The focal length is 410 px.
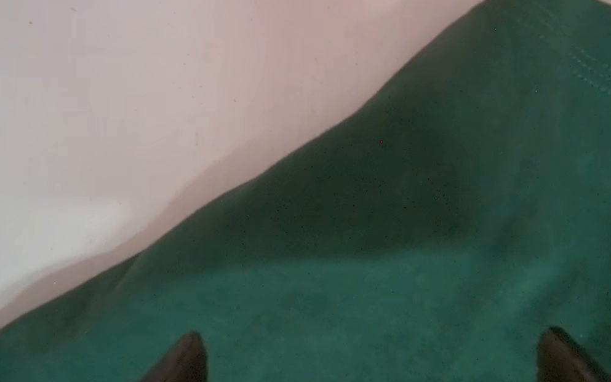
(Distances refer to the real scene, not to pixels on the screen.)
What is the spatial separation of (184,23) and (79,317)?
9.2cm

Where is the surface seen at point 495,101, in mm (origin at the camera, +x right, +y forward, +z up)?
(58, 117, 26)

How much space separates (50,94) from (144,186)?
0.143 ft

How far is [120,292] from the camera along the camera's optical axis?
139 millimetres

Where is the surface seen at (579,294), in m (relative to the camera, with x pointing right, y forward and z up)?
(0.084, 0.121, -0.029)

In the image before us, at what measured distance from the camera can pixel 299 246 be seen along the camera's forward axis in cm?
12.8

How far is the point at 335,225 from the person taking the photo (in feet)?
0.41

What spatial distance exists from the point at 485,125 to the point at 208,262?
92 millimetres

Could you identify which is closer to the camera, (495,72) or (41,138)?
(495,72)

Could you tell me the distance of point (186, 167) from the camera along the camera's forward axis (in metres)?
0.15

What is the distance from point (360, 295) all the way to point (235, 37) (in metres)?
0.09

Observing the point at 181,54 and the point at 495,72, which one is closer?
the point at 495,72

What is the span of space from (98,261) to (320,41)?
0.10 meters

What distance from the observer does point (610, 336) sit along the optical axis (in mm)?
118

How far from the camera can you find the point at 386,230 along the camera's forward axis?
4.91 inches

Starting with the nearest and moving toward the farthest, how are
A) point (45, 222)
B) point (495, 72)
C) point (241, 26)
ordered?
point (495, 72)
point (241, 26)
point (45, 222)

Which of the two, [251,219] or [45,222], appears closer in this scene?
[251,219]

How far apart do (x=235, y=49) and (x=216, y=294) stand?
72 millimetres

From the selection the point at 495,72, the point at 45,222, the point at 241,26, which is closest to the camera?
the point at 495,72

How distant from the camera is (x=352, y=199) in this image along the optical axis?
0.412 feet

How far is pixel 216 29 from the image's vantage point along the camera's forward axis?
13.7 cm

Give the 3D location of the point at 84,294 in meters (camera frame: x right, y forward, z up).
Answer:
(-0.068, 0.148, -0.029)

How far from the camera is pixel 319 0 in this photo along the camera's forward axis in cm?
13.0
